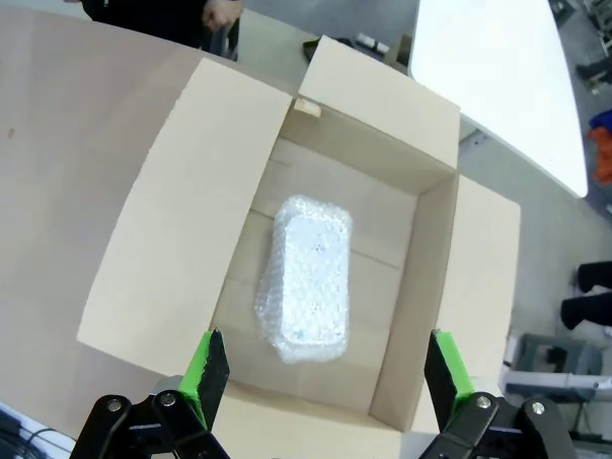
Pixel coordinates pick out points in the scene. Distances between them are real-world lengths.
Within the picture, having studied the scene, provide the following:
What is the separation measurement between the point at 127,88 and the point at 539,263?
2284 mm

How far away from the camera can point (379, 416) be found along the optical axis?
44.1 centimetres

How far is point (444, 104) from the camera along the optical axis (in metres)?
0.51

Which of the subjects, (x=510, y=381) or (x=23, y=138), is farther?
(x=510, y=381)

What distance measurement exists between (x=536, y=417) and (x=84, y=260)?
0.48 metres

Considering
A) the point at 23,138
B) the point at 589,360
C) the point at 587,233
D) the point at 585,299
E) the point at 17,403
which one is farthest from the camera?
the point at 587,233

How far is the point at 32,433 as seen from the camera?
43.5 cm

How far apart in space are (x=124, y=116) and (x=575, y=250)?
2703 millimetres

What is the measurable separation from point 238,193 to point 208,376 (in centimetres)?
27.7

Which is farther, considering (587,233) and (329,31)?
(587,233)

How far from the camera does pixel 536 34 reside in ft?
2.98

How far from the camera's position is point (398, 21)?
191.9 cm

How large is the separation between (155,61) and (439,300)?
53.8 centimetres

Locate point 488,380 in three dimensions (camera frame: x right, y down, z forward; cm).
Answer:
(24.2, 19.9, 41.6)

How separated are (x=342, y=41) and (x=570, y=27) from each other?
117.79 inches

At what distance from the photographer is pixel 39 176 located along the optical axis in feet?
1.36

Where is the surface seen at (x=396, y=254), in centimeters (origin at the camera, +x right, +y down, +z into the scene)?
(13.5, 3.8, 53.7)

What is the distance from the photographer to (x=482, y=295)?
443mm

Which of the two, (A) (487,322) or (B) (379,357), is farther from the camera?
(B) (379,357)

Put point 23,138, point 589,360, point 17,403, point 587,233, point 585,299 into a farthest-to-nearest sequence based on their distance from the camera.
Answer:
point 587,233 > point 585,299 > point 589,360 > point 23,138 > point 17,403

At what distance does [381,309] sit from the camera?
0.51 metres

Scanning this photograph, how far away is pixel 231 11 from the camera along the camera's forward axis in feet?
2.17

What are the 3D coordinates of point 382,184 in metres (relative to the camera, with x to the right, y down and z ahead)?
(0.118, -0.069, 0.558)
